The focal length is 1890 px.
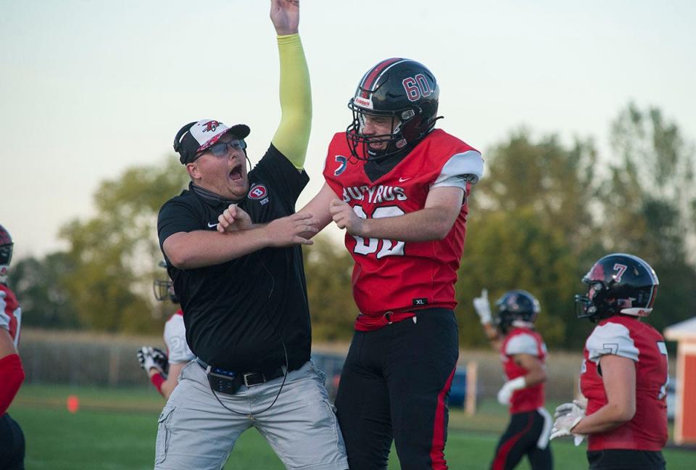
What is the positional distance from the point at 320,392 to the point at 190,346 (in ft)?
2.55

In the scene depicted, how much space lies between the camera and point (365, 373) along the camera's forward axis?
963cm

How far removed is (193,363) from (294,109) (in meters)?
1.60

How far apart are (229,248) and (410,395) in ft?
3.69

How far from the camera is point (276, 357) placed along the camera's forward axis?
380 inches

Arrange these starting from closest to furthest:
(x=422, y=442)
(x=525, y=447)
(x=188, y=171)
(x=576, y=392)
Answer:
(x=422, y=442) → (x=188, y=171) → (x=525, y=447) → (x=576, y=392)

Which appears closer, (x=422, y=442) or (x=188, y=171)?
(x=422, y=442)

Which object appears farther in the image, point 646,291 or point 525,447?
point 525,447

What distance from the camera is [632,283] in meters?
10.8

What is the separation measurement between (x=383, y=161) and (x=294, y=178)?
1189 mm

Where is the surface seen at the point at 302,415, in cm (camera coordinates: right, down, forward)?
(-23, 92, 962)

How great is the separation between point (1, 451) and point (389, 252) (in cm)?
314

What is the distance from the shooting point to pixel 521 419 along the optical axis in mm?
18906

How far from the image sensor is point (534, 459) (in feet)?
60.6

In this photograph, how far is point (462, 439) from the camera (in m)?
34.1

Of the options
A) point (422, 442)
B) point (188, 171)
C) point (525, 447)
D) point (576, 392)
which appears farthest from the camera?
point (576, 392)

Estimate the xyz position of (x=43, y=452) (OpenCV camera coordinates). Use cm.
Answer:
(-412, 293, 2550)

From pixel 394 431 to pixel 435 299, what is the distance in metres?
0.69

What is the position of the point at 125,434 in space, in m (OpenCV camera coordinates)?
(-3.64, 3.26, 30.95)

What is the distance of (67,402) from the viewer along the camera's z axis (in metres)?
48.8

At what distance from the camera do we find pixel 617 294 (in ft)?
35.3

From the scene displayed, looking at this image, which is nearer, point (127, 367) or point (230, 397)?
point (230, 397)

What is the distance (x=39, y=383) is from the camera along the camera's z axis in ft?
228
